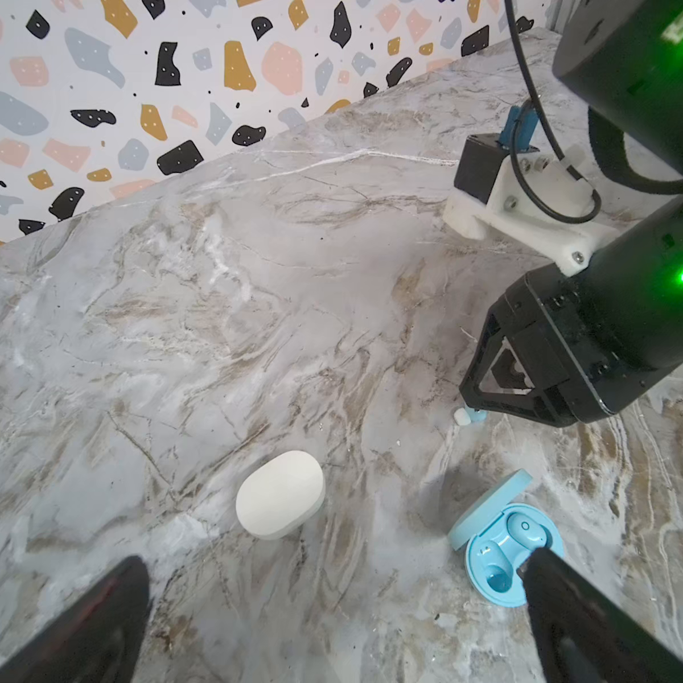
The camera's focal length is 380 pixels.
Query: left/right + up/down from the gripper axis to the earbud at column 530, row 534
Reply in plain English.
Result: Move 11.2cm right and 9.7cm down.
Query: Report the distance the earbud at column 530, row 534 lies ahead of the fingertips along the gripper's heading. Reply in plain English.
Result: Something like 8.9cm.
